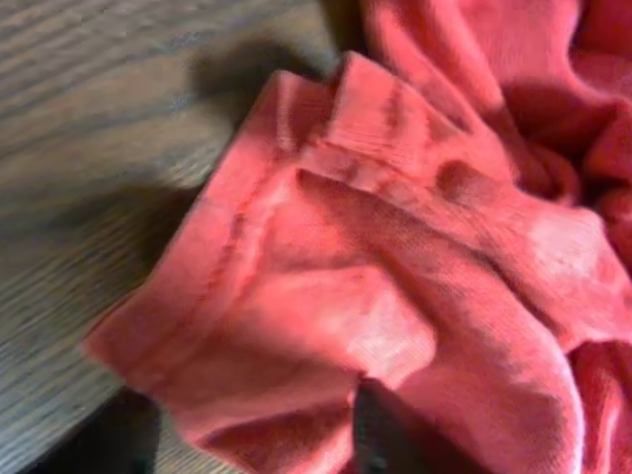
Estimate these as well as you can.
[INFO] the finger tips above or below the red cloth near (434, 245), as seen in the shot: below
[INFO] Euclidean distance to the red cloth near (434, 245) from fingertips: 5 cm
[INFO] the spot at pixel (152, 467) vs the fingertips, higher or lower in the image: lower
